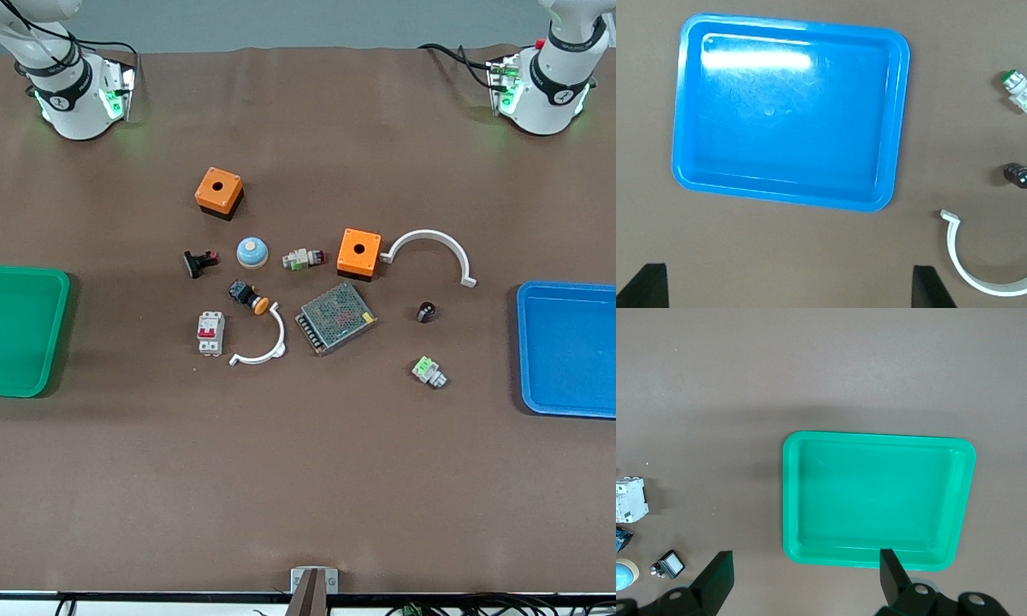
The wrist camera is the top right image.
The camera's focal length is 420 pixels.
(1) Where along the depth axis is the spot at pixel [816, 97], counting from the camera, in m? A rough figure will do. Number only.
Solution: 0.62
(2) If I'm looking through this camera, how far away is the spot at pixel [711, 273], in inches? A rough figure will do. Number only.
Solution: 27
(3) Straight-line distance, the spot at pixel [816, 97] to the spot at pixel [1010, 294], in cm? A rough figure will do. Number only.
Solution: 41
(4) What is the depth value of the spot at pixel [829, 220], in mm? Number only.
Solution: 650
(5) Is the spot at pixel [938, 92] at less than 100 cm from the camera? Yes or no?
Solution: Yes
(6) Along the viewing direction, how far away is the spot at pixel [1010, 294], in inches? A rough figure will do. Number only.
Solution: 24
